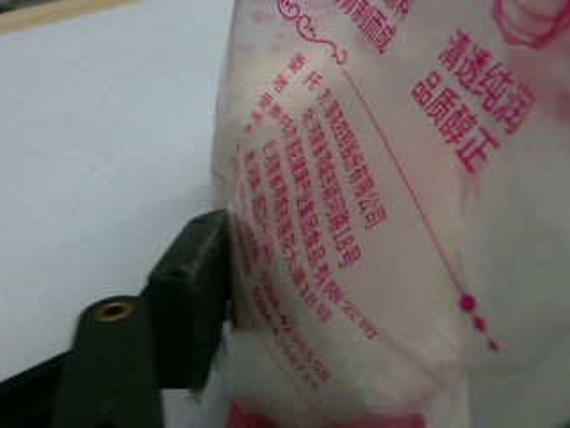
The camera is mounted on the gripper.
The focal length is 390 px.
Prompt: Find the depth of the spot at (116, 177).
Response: 180 mm

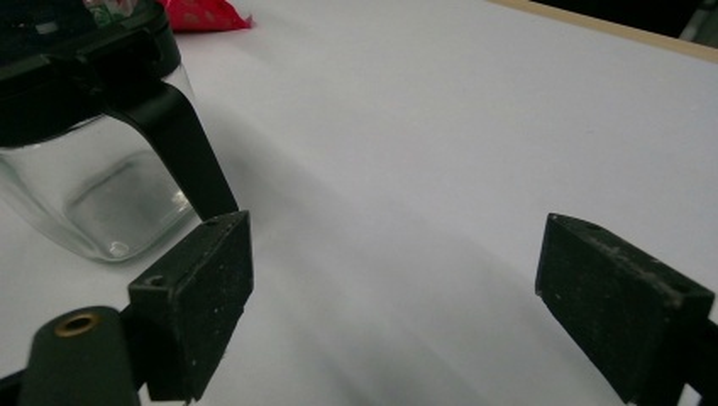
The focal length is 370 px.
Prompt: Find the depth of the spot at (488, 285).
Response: 153 mm

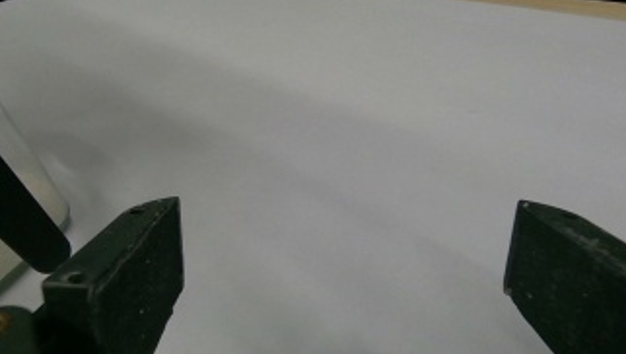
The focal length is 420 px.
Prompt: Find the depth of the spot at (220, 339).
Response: 149 mm

